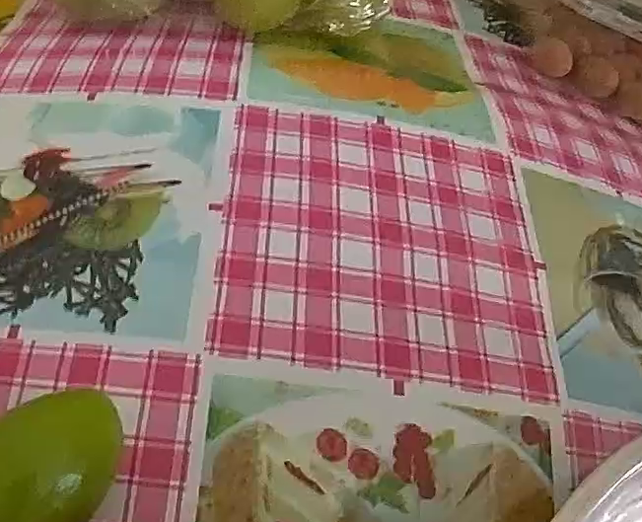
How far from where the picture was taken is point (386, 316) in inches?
8.04

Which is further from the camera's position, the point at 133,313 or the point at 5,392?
the point at 133,313

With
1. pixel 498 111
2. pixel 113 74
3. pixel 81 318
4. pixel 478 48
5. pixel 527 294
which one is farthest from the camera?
pixel 478 48

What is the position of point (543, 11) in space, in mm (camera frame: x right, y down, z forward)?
(149, -173, 360)

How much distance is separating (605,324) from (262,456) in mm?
150

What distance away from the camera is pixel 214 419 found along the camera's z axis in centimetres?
16.8

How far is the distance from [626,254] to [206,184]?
18.4cm

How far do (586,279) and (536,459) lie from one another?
89 millimetres

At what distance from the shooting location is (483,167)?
263mm

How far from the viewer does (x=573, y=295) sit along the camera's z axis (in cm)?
23.1

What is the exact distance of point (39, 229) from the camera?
20.1cm

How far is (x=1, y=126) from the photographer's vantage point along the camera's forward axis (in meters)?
0.23

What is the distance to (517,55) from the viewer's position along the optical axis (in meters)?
0.35

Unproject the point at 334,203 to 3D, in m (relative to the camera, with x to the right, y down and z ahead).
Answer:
(0.006, -0.022, 0.230)

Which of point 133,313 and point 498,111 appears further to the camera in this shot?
point 498,111

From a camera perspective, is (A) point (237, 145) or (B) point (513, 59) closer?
(A) point (237, 145)

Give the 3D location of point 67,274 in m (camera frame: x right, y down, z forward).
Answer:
(-0.083, 0.002, 0.191)

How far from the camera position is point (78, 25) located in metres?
0.29

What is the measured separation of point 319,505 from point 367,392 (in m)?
0.04

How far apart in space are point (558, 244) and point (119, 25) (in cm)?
22.9

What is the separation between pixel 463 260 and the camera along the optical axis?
22.7 cm

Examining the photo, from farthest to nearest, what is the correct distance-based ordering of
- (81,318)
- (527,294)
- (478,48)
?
(478,48) > (527,294) > (81,318)

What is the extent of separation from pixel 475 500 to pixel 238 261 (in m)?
0.11
